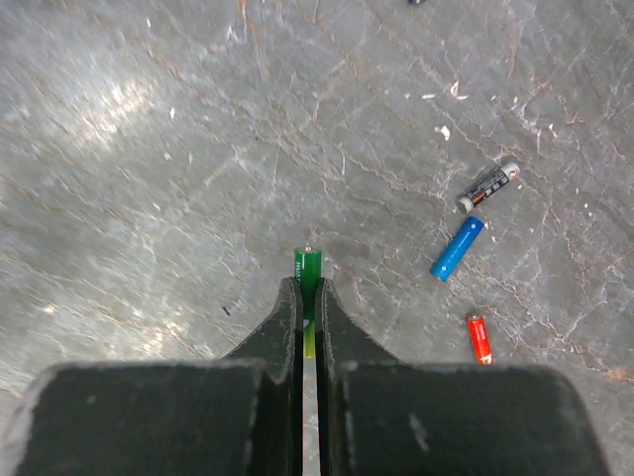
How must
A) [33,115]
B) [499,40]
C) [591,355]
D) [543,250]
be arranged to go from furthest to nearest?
[591,355]
[543,250]
[499,40]
[33,115]

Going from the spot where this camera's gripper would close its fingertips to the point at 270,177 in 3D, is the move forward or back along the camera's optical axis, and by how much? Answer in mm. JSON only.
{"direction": "forward", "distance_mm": 59}

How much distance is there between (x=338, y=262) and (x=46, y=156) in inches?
6.16

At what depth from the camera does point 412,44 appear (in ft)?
0.71

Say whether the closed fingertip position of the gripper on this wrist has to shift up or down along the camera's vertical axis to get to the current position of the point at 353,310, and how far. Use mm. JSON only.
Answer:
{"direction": "down", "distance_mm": 25}

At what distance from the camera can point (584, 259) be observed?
0.870 ft

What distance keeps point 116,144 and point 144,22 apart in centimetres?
6.0

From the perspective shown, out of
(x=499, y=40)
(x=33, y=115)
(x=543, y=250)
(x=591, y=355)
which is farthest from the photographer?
(x=591, y=355)

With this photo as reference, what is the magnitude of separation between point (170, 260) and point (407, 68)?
0.547 ft

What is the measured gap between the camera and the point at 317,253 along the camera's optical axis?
0.467 feet

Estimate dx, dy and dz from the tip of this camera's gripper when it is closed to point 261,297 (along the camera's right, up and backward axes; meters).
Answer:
(-0.028, -0.014, -0.067)

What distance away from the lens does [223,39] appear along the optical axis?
19.2 cm

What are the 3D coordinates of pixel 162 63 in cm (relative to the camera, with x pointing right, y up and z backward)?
(-7.4, 8.5, -18.8)

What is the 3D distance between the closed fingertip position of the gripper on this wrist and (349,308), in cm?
8.7

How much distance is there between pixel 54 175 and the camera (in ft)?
0.60

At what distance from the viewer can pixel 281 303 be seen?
0.12 metres

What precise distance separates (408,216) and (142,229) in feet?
0.48

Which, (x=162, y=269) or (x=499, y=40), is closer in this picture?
(x=162, y=269)

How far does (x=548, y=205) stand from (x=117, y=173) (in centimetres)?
25.8

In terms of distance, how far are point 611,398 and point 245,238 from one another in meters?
0.30

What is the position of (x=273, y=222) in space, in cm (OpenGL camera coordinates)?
(-2.3, 0.9, -21.2)

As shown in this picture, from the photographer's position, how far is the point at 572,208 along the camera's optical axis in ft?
0.84

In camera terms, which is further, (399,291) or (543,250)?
(543,250)

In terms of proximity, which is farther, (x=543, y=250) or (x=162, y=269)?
(x=543, y=250)

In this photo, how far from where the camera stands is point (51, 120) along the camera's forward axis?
181mm

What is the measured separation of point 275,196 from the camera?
0.21m

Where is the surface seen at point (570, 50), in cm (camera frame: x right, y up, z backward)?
(15.9, 11.7, -23.9)
